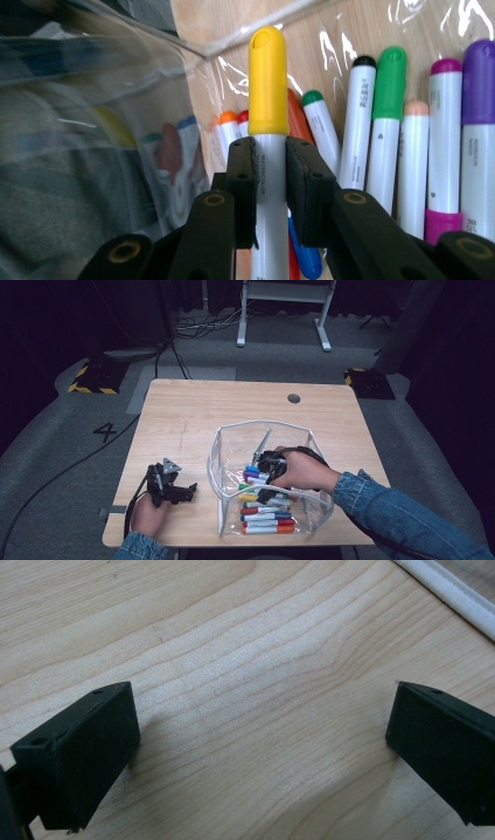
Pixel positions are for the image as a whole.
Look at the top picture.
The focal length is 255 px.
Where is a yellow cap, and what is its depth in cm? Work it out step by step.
Location: (267, 82)
Endpoints: (249, 80), (286, 80)
Span in the image = 286 - 249 = 37 px
Physical span ≈ 1.9 cm
Distance = focal length × physical span / span in the image = 255 × 1.9 / 37 = 13.1 cm
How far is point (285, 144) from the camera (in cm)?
11.6
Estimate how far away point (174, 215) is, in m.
0.248
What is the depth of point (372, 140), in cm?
15.4
